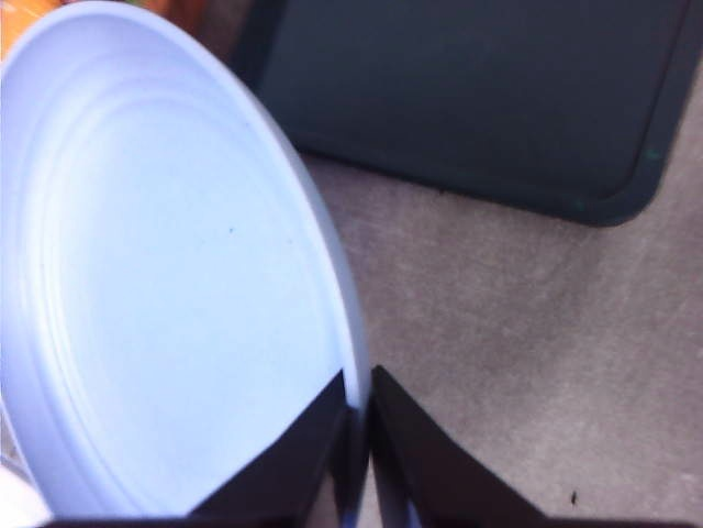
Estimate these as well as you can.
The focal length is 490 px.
How far is the surface at (417, 23) from me, looking through this camera? A rough figure will do. Say it as you would aloud. Answer: Twenty-nine centimetres.
What distance separates the surface at (10, 107) from the camera? A rough figure will do. Say it as you would aloud. Answer: Seventeen centimetres.
Distance of the surface at (505, 469) relative to the surface at (417, 23)? A rough figure will do. Say it as you would aloud. Answer: Twenty-five centimetres.
From this vantage point, how far off is the surface at (505, 469)? A rough figure will do. Say it as you would aloud. Answer: Twenty-four centimetres.
Relative to the camera, is the surface at (58, 487) farther off than the surface at (203, 238)? True or false? Answer: True.
Work out which of the surface at (236, 84) and the surface at (431, 121) is closer to the camera. Answer: The surface at (236, 84).
